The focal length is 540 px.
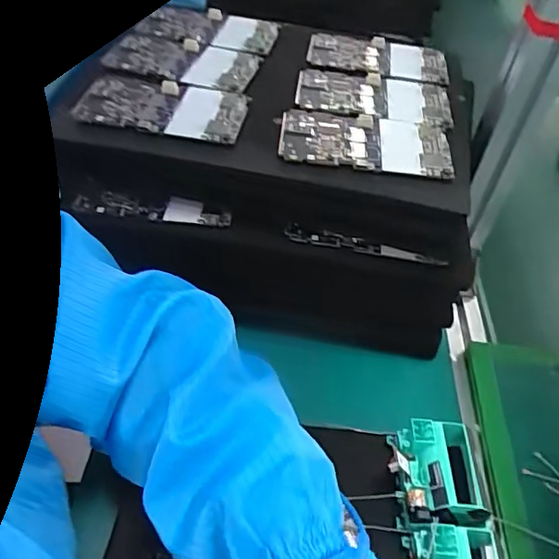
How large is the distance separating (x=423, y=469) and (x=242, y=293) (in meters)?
0.206

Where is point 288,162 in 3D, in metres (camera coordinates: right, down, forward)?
(0.006, -0.084, 0.390)

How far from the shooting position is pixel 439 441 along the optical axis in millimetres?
379

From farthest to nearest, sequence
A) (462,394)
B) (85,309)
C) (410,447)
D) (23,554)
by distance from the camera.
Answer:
(462,394) → (410,447) → (85,309) → (23,554)

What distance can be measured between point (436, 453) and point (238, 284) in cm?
20.8

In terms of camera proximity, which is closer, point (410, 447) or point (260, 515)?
point (260, 515)

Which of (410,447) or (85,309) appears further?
(410,447)

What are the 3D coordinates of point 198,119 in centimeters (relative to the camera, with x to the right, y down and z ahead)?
(-6.2, -12.1, 41.1)

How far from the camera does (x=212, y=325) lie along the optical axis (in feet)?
1.108

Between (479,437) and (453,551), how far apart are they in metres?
0.140

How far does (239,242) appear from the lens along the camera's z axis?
0.431 meters

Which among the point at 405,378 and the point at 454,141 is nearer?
the point at 454,141

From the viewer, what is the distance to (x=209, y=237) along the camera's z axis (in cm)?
43.4

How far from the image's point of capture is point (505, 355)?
496 millimetres

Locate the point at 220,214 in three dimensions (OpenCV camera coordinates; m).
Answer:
(-0.046, -0.051, 0.425)

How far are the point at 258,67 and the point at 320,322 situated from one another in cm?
22.5

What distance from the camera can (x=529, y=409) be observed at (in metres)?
0.475

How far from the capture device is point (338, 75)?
46.1 centimetres

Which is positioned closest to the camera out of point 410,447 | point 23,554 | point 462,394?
point 23,554

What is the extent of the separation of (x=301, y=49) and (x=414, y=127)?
0.138 m

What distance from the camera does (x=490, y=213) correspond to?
542 mm

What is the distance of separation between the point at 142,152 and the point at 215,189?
0.059 m

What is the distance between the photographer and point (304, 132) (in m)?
0.410
